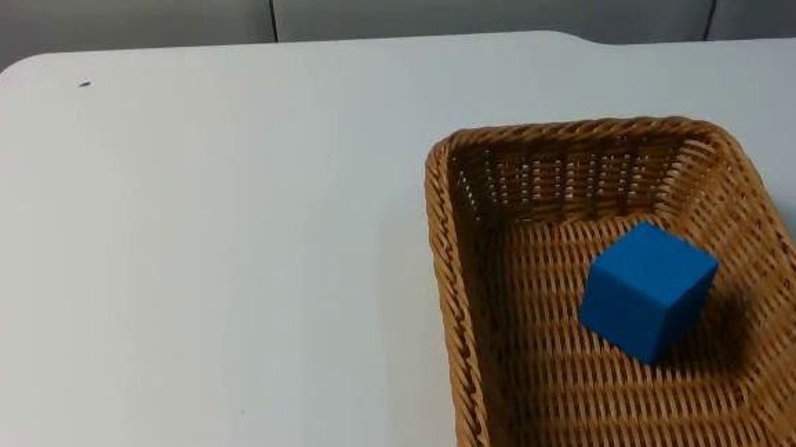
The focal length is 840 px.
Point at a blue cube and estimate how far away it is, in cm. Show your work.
Location: (647, 291)
Endpoints: (617, 345), (672, 235)
Size in the image = sqrt((672 - 617)**2 + (345 - 235)**2) = 123 px
Physical size ~ 6.9 cm
Distance = focal length * physical size / size in the image = 840 * 6.9 / 123 = 47.1 cm
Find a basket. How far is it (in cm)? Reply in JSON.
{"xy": [450, 316], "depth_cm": 44.9}
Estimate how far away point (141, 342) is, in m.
0.53
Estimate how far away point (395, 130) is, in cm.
66.9
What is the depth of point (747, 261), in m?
0.50
